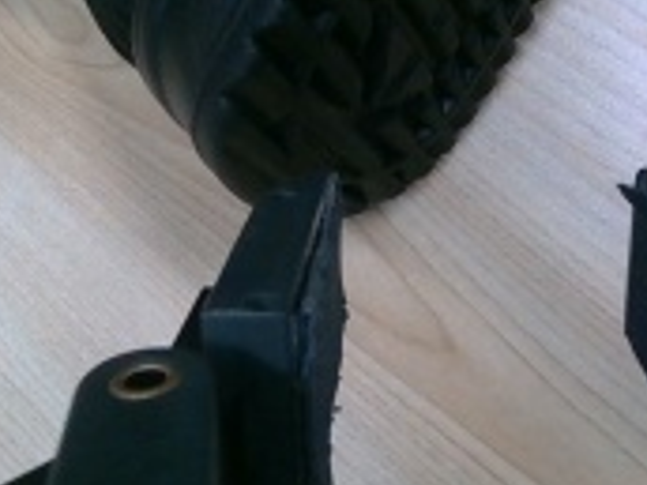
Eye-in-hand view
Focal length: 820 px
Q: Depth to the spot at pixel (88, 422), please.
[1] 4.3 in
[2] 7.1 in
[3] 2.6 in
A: 3
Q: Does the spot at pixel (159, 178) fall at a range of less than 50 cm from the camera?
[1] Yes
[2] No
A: 1
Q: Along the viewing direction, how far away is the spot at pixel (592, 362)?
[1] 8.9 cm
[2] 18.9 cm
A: 2
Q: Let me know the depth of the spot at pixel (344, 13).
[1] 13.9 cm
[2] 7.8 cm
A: 1
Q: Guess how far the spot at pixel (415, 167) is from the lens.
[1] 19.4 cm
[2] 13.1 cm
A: 1
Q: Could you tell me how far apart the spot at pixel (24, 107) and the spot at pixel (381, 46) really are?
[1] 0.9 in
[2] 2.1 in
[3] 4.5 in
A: 3
